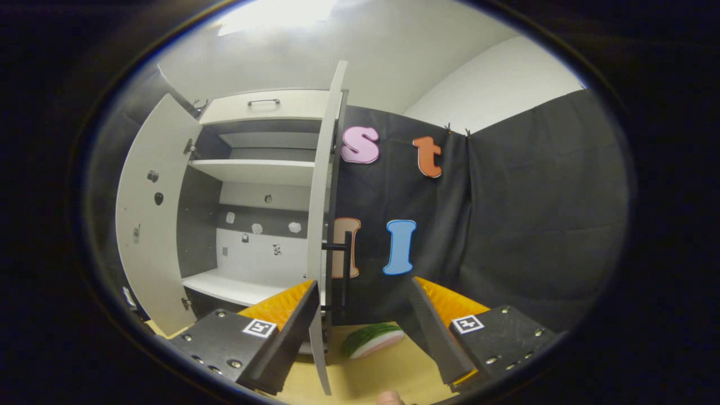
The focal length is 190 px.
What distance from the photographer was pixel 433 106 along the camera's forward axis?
133.6cm

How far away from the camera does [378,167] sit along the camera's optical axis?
83.3 centimetres

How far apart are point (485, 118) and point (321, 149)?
46.70 inches

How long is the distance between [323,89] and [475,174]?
2.881ft

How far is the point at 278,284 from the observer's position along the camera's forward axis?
62.7 cm

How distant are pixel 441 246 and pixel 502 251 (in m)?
0.321

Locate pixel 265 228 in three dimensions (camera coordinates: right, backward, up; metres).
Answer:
(-0.400, -0.674, -0.103)

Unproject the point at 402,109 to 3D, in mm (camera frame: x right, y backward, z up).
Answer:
(487, -1817, 1303)

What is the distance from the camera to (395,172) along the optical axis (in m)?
0.839

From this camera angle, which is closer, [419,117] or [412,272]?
[412,272]

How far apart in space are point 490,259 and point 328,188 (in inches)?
32.00

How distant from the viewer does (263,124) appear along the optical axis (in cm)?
45.3

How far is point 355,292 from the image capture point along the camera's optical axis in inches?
31.26

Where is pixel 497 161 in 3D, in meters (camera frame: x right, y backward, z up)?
(0.700, -0.708, 0.263)

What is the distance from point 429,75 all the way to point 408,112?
0.595m

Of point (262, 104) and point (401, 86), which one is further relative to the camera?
point (401, 86)

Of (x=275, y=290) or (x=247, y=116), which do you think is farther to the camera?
(x=275, y=290)

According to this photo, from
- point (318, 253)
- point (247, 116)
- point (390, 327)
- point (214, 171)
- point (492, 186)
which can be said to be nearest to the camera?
point (318, 253)

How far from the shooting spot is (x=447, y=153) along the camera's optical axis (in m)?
0.889

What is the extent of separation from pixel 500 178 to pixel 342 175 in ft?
2.562

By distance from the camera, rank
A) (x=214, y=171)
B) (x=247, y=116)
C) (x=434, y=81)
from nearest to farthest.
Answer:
(x=247, y=116) → (x=214, y=171) → (x=434, y=81)

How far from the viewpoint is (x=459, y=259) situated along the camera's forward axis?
0.823m

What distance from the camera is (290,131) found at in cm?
52.7
